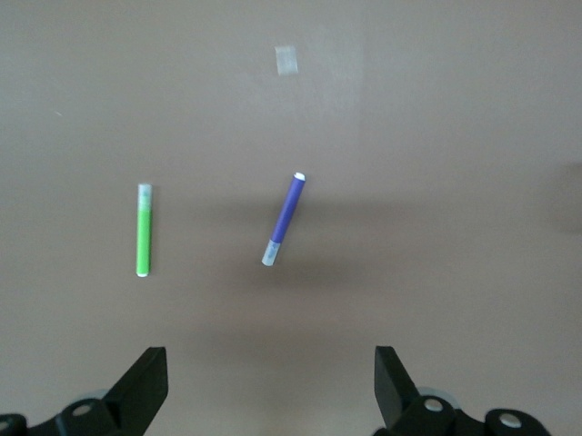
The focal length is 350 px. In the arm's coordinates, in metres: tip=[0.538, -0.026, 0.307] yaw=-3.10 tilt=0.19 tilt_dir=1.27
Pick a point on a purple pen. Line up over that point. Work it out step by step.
Purple pen: at (296, 186)
Going straight down, the gripper lands at: (301, 205)
Gap right in the image ≈ -0.006 m
Gap up in the image ≈ 0.026 m
Image right, in the arm's axes = (cos(yaw), sin(yaw)) = (cos(-3.10), sin(-3.10)) = (-0.999, -0.042)
Image up, in the arm's axes = (-sin(yaw), cos(yaw)) = (0.042, -0.999)
Move = gap right · image right + gap up · image up = -0.006 · (-0.999, -0.042) + 0.026 · (0.042, -0.999) = (0.007, -0.026) m
Target = tip + move = (0.538, -0.026) + (0.007, -0.026) = (0.545, -0.052) m
Distance to move = √(0.007² + (-0.026)²) = 0.027 m
Lined up already (within 0.02 m)? 0.027 ≥ 0.02, so no
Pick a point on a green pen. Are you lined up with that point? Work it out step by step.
Green pen: at (144, 190)
Going straight down, the gripper lands at: (301, 205)
Gap right in the image ≈ -0.209 m
Gap up in the image ≈ 0.022 m
Image right, in the arm's axes = (cos(yaw), sin(yaw)) = (cos(-3.10), sin(-3.10)) = (-0.999, -0.042)
Image up, in the arm's axes = (-sin(yaw), cos(yaw)) = (0.042, -0.999)
Move = gap right · image right + gap up · image up = -0.209 · (-0.999, -0.042) + 0.022 · (0.042, -0.999) = (0.210, -0.013) m
Target = tip + move = (0.538, -0.026) + (0.210, -0.013) = (0.748, -0.039) m
Distance to move = √(0.210² + (-0.013)²) = 0.210 m
Lined up (within 0.02 m)? 0.210 ≥ 0.02, so no
